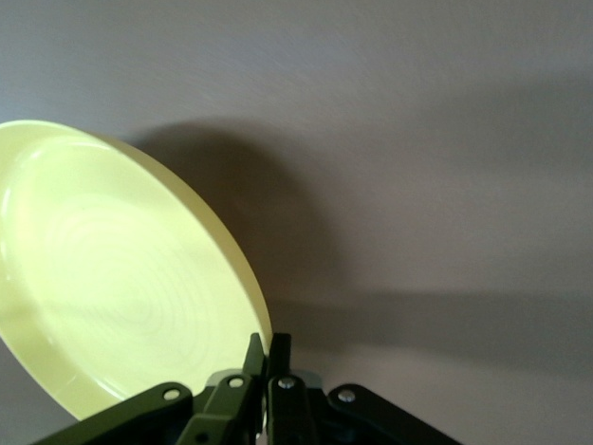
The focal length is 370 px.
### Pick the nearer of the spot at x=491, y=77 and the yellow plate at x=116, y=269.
The spot at x=491, y=77, it seems.

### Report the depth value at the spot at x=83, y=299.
About 20.2 centimetres.

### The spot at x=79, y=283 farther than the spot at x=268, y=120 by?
Around 3.9 centimetres, I think.

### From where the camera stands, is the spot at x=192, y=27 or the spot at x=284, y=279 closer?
The spot at x=192, y=27, I think.

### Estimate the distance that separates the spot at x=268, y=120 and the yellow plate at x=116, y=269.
Roughly 10.8 centimetres.

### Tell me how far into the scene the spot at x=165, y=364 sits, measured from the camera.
The camera is 19.8 centimetres from the spot at x=165, y=364.

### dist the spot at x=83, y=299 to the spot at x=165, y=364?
Somewhere around 5.8 centimetres.

